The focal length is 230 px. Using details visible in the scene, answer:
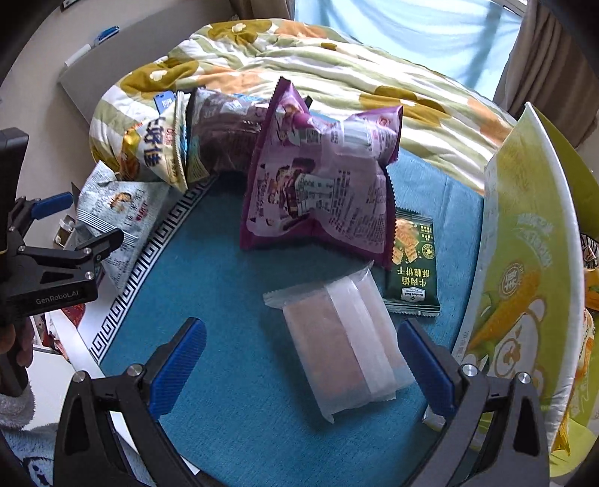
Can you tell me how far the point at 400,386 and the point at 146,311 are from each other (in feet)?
0.697

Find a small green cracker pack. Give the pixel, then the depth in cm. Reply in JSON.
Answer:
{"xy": [414, 262], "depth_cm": 16.6}

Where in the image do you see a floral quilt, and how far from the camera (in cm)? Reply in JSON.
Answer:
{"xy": [337, 64], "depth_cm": 57.1}

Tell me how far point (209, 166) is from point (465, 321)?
249mm

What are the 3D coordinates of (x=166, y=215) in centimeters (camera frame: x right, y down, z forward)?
(-13.6, -4.1, 20.6)

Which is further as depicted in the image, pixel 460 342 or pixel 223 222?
pixel 223 222

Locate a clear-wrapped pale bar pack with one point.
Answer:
[341,341]

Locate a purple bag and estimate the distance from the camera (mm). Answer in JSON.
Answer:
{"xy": [318, 180], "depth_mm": 128}

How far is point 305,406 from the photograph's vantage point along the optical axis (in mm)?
140

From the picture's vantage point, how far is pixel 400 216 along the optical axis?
0.185 m

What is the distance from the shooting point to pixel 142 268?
18.6cm

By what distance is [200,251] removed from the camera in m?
0.189

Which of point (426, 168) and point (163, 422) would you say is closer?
point (163, 422)

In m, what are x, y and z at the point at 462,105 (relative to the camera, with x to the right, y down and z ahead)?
(0.530, -0.485, 0.481)

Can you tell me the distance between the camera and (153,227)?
0.192m

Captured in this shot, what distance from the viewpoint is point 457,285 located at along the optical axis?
0.165 m

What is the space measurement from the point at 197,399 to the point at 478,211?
0.322 m

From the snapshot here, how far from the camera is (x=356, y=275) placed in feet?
0.479

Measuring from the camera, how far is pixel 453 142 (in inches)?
17.06

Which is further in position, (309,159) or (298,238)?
(298,238)

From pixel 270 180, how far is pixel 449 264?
165 millimetres

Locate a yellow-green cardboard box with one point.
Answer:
(524, 262)

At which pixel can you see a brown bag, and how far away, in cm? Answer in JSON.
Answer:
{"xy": [225, 131], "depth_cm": 15.5}
